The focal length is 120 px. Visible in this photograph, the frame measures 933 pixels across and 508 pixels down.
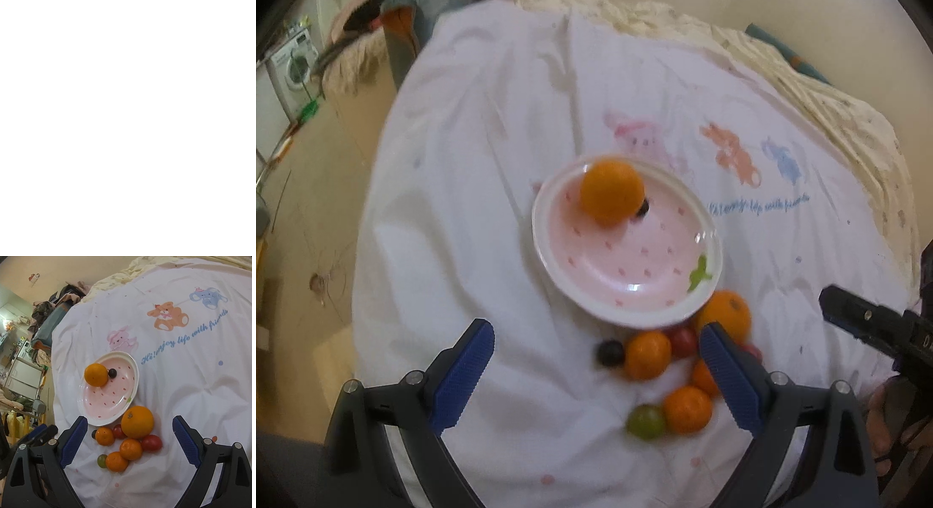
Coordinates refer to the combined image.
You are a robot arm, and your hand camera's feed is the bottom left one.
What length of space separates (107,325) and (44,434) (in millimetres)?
425

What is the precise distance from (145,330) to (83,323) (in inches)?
16.09

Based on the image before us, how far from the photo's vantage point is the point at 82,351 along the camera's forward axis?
43.6 centimetres

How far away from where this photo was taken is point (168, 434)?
0.18 metres

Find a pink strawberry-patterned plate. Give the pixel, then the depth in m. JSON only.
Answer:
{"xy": [103, 407], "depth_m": 0.291}

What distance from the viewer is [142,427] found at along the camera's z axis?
186 mm

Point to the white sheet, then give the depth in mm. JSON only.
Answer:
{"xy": [202, 376], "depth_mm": 190}

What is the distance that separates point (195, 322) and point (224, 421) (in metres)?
0.23

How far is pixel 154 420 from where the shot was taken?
20.8 centimetres

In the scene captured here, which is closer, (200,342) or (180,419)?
(180,419)

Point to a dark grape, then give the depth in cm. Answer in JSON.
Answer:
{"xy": [112, 372], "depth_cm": 31.0}

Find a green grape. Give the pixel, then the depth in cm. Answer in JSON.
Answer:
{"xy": [101, 460], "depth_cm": 20.6}

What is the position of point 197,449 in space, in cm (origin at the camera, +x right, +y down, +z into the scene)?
(4.7, 4.5, 6.0)

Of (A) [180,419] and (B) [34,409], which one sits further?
(B) [34,409]

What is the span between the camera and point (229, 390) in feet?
0.49

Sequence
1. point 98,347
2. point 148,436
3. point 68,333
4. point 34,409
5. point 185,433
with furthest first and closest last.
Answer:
point 34,409
point 68,333
point 98,347
point 148,436
point 185,433

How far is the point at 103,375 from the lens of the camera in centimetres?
29.9

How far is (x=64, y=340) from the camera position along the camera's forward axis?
520 mm

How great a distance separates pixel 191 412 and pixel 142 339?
8.58 inches

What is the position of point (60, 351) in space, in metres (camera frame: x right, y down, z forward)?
(-0.310, -0.146, 0.496)

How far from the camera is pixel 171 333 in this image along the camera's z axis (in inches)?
10.07
